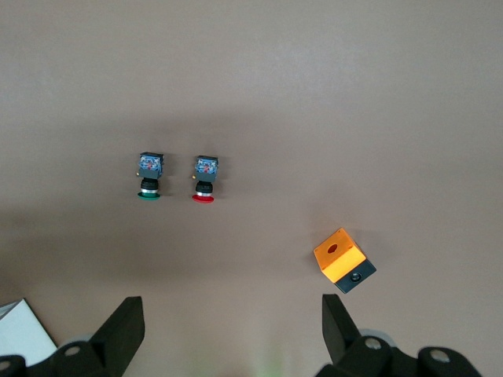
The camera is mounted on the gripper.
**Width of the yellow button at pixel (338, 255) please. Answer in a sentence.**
The physical width of the yellow button at pixel (338, 255) comes out to 7.3 centimeters.

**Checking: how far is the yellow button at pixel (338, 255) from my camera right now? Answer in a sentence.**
The yellow button at pixel (338, 255) is at a depth of 52.1 centimeters.

